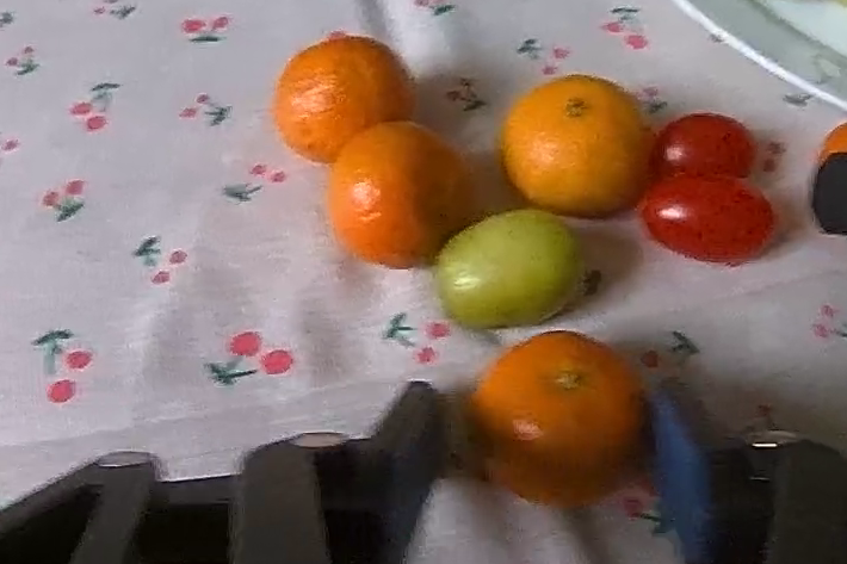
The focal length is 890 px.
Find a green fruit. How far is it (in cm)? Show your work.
Pixel: (514, 270)
Edges: (436, 289), (580, 253)
Span in the image = √((580 - 436)² + (289 - 253)²) = 148 px
Real span ≈ 2.9 cm
Depth = focal length × real span / span in the image = 890 × 2.9 / 148 = 17.4 cm
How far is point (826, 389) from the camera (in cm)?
18.1
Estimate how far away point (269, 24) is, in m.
0.239
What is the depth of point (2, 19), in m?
0.229
